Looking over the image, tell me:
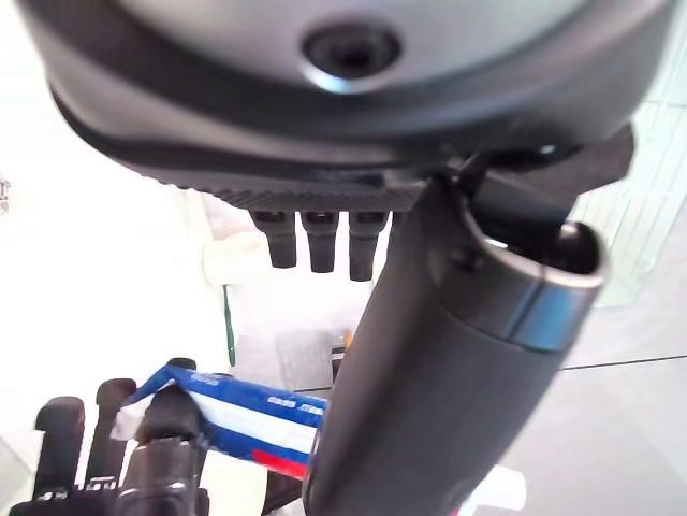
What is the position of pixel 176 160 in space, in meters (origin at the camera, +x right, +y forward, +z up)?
(-0.029, 0.055, 0.019)

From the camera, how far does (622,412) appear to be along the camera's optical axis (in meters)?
0.839

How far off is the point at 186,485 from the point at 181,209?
0.397 meters

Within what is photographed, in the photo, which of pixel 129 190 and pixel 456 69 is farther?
pixel 129 190

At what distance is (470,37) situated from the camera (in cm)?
3.9

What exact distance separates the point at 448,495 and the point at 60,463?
21.5cm

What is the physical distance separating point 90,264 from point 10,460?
236 millimetres

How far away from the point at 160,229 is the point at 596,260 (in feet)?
1.561

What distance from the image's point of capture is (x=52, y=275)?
0.354m

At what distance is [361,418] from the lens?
0.203ft

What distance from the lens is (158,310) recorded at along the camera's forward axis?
1.473 ft

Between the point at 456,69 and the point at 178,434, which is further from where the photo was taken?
the point at 178,434

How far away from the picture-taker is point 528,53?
39 millimetres

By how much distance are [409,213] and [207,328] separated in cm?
52.7

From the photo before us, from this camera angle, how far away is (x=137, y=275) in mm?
448

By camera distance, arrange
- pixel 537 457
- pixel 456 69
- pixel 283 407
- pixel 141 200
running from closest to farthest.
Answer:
1. pixel 456 69
2. pixel 283 407
3. pixel 141 200
4. pixel 537 457

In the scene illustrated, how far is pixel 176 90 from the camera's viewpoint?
4.5cm

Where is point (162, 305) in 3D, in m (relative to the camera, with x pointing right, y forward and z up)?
(-0.257, 0.456, -0.051)

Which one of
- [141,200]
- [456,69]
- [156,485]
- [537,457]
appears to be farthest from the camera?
[537,457]

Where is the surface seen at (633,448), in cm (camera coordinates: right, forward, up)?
(81.5, 89.7, -50.4)

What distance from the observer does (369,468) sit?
6.3cm

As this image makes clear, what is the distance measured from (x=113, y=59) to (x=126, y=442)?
203 millimetres

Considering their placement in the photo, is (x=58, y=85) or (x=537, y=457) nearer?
(x=58, y=85)
